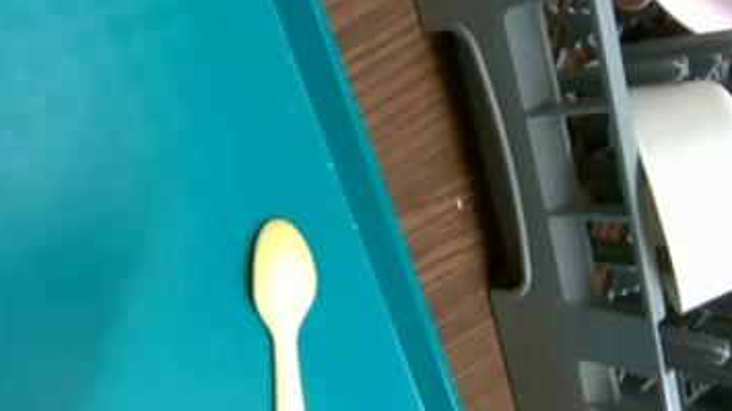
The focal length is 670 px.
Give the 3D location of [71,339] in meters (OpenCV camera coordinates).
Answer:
(-0.127, 0.057, 0.274)

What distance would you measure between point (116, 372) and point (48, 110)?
0.384ft

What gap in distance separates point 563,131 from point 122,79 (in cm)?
20.8

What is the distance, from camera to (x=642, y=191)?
1.031 ft

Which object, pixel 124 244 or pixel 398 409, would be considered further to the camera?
pixel 398 409

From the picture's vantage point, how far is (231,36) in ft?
1.008

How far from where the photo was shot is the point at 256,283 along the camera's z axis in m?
0.314

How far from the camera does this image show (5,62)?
0.254 meters

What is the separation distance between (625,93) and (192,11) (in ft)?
0.631

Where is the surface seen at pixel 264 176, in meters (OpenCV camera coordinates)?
(-0.049, -0.014, 0.321)

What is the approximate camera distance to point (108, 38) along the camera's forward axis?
276mm

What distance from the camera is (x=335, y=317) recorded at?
348 mm

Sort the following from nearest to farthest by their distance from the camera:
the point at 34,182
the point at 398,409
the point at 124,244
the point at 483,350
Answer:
the point at 34,182 < the point at 124,244 < the point at 398,409 < the point at 483,350

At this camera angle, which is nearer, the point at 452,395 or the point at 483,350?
the point at 452,395

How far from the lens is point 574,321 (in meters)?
0.367

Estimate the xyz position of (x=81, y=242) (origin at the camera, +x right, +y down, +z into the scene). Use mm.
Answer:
(-121, 16, 274)

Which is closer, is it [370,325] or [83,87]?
[83,87]

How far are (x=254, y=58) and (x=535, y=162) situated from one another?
148 millimetres

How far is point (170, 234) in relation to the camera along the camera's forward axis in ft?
0.971

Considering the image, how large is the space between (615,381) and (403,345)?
0.372 feet

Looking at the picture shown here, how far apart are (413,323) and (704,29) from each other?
0.739ft

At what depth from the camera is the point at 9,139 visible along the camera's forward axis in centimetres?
25.6

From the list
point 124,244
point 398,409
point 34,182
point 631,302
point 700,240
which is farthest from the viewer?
point 398,409
